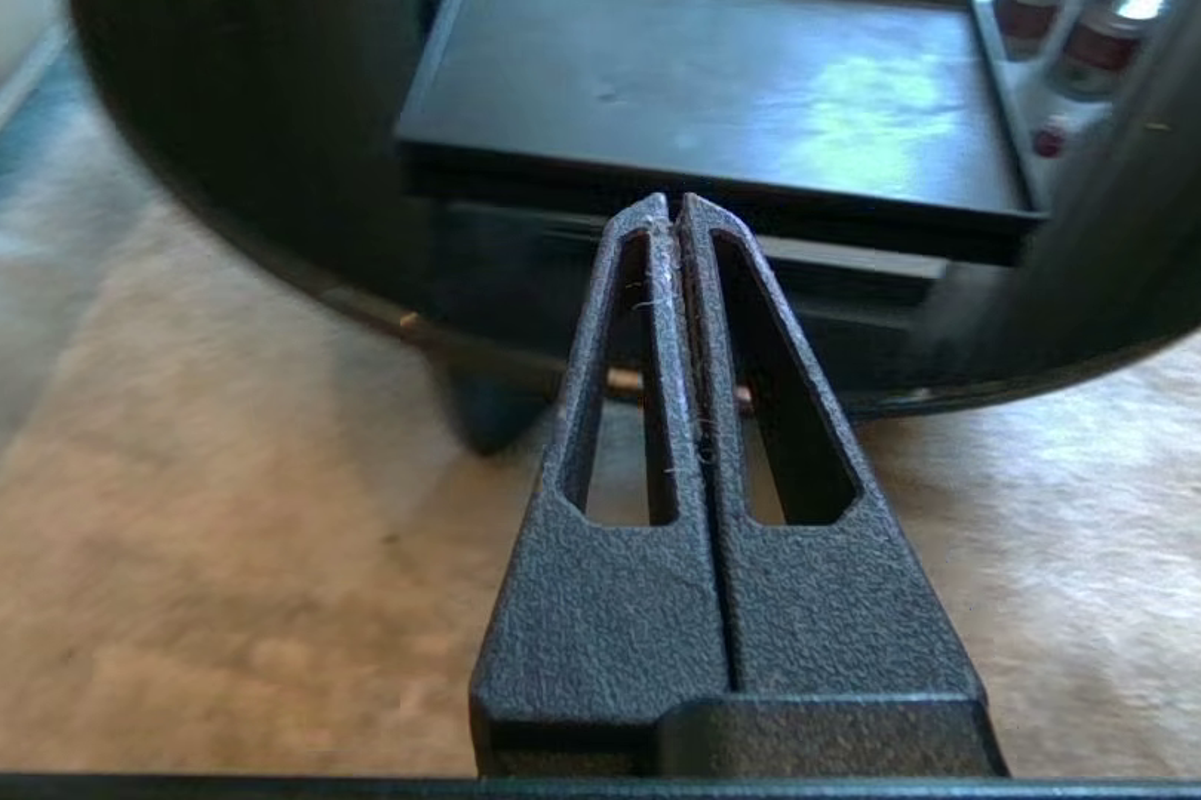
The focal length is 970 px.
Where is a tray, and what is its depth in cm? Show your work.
Location: (771, 83)
Edges: (423, 55), (1010, 123)
Size in pixels = √((1010 - 423)² + (123 - 55)²) = 591 px
Real size ≈ 35.7 cm
Distance from the camera = focal length × real size / size in pixels = 970 × 35.7 / 591 = 58.6 cm
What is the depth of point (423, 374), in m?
0.972
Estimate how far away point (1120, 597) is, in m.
0.857
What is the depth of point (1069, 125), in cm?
59.8
